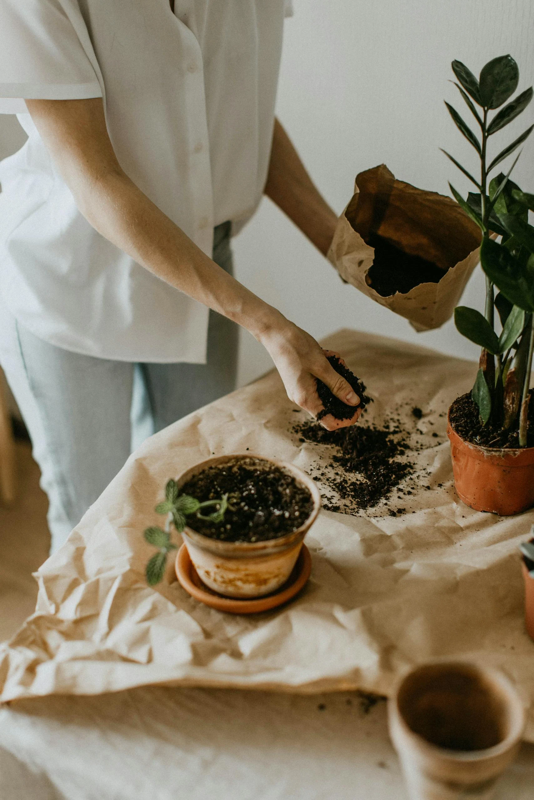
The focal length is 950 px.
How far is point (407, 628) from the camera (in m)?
0.94
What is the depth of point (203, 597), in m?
0.97
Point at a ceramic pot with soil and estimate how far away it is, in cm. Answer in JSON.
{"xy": [248, 523], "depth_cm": 96.9}
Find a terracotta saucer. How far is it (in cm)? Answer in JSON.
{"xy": [236, 602], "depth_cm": 96.6}
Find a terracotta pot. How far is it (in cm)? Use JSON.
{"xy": [247, 555], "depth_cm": 92.9}
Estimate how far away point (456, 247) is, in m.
1.33
